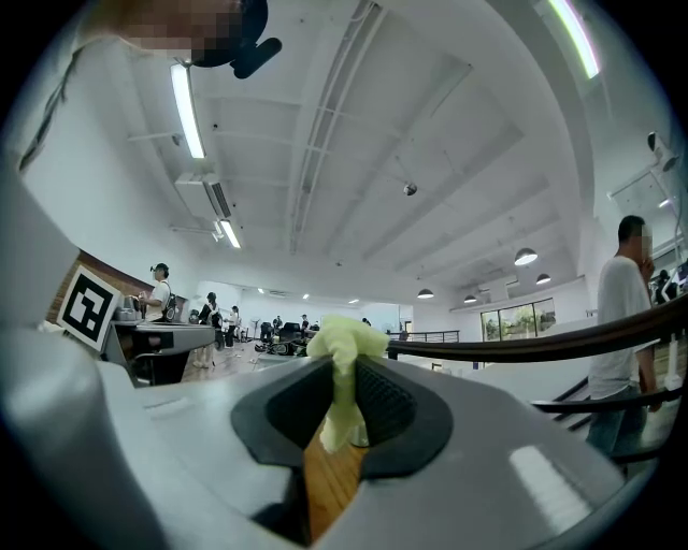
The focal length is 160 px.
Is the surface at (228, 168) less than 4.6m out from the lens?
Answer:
Yes
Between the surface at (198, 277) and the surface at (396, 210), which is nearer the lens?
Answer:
The surface at (396, 210)
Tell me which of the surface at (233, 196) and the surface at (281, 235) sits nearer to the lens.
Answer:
The surface at (233, 196)
